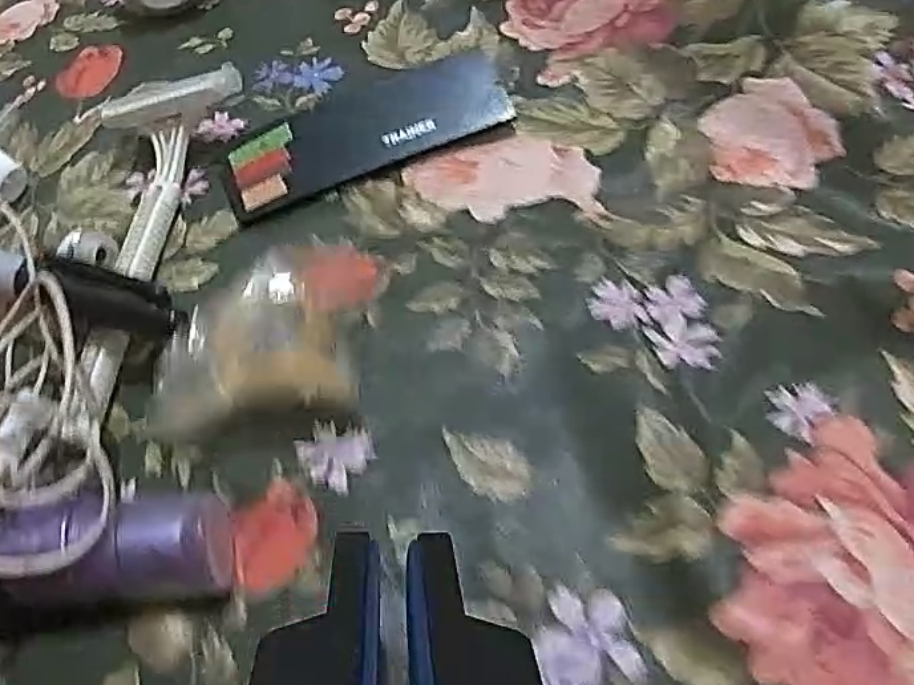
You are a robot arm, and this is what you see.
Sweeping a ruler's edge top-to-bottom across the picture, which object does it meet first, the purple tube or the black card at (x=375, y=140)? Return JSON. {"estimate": "the black card"}
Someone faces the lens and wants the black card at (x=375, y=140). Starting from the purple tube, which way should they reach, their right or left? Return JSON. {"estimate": "left"}
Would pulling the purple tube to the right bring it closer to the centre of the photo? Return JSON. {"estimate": "yes"}
